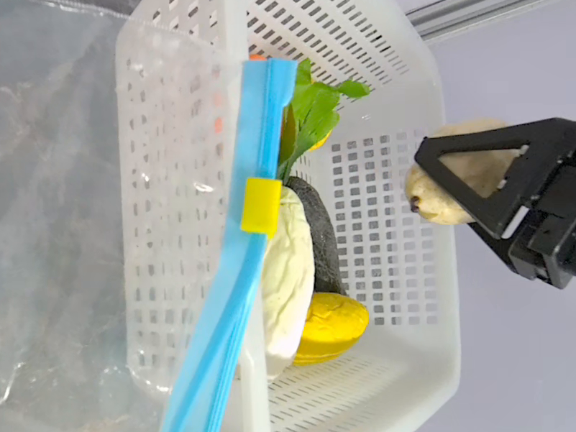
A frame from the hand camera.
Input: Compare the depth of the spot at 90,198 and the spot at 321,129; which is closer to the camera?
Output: That would be the spot at 90,198.
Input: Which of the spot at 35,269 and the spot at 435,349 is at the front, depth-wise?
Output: The spot at 35,269 is the nearer one.
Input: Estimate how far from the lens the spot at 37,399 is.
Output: About 19.8 cm.
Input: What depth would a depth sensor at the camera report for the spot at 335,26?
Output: It's about 36.1 cm away.
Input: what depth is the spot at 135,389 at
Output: Depth: 25.5 cm.
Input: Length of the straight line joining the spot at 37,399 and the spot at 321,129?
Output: Looks like 26.1 cm.
